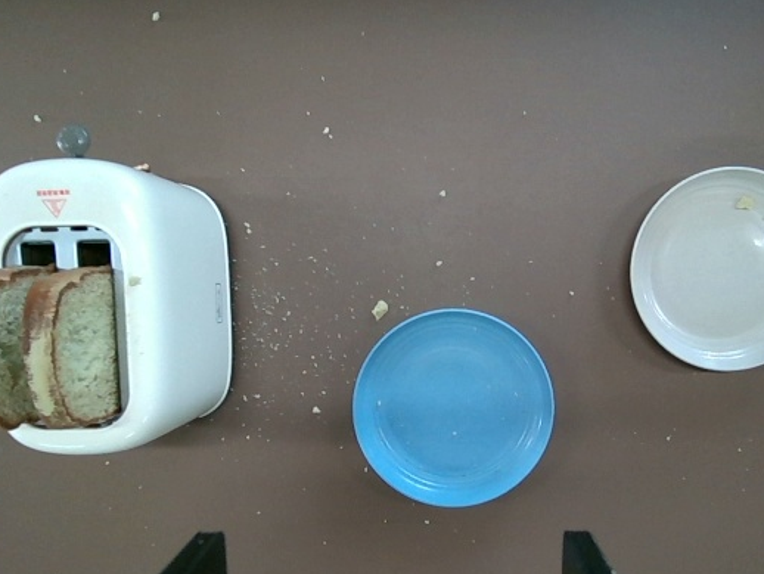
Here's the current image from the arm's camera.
How far must the arm move sideways so the gripper is aligned with the white toaster, in mm?
Answer: left by 259 millimeters
Shift the hand to face the bread slice located at (71, 366): how much over and up or down, in mm?
Answer: left by 227 millimeters, up by 19 millimeters
Does the end effector have to travel left to line up with the blue plate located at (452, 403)? Return a boolean.
Answer: false
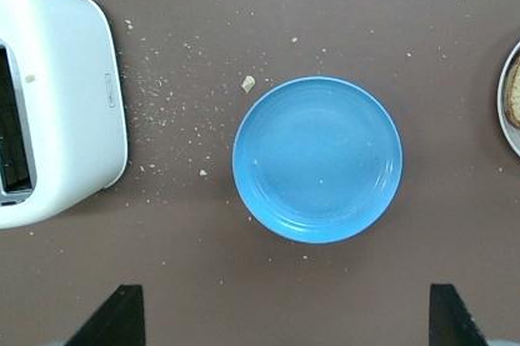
How far must the arm move sideways so the gripper is aligned with the white toaster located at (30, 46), in mm?
Answer: left by 236 millimeters
